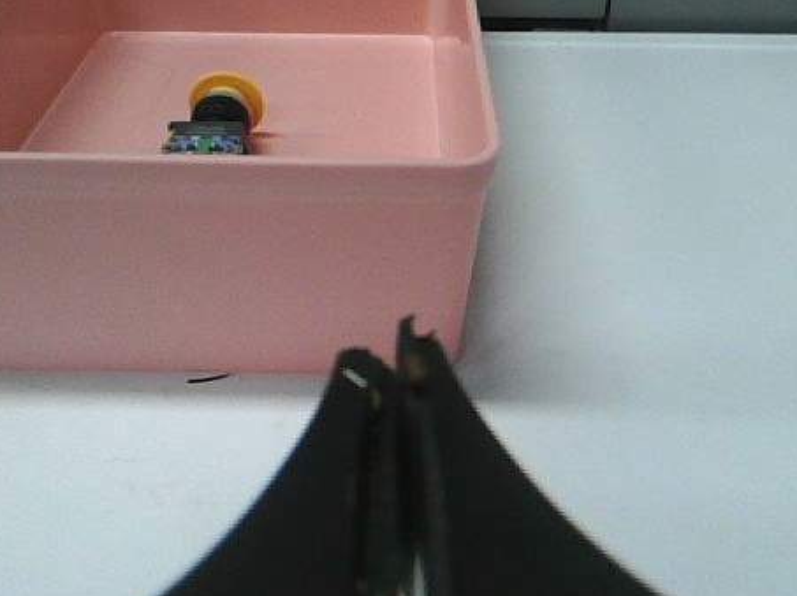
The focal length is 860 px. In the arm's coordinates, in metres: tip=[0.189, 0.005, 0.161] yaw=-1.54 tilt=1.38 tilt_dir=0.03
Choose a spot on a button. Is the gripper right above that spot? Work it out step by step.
Button: pixel (219, 116)
Where the gripper would land: below the picture
Error right in the picture ≈ -0.084 m
Error up in the picture ≈ 0.295 m
Picture right, in the arm's axes = (cos(yaw), sin(yaw)) = (cos(-1.54), sin(-1.54)) = (0.031, -1.000)
Picture up, in the arm's axes = (-sin(yaw), cos(yaw)) = (1.000, 0.031)
Move = error right · picture right + error up · picture up = -0.084 · (0.031, -1.000) + 0.295 · (1.000, 0.031) = (0.292, 0.093) m
Goal = tip + move = (0.189, 0.005) + (0.292, 0.093) = (0.481, 0.098) m
Distance to move = √(0.292² + 0.093²) = 0.306 m
Lined up (within 0.02 m)? 0.306 ≥ 0.02, so no
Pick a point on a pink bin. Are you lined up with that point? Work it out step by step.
Pink bin: pixel (155, 268)
Where the gripper would land: below the picture
Error right in the picture ≈ -0.080 m
Error up in the picture ≈ 0.150 m
Picture right, in the arm's axes = (cos(yaw), sin(yaw)) = (cos(-1.54), sin(-1.54)) = (0.031, -1.000)
Picture up, in the arm's axes = (-sin(yaw), cos(yaw)) = (1.000, 0.031)
Move = error right · picture right + error up · picture up = -0.080 · (0.031, -1.000) + 0.150 · (1.000, 0.031) = (0.148, 0.085) m
Goal = tip + move = (0.189, 0.005) + (0.148, 0.085) = (0.337, 0.090) m
Distance to move = √(0.148² + 0.085²) = 0.171 m
Lined up (within 0.02 m)? 0.171 ≥ 0.02, so no
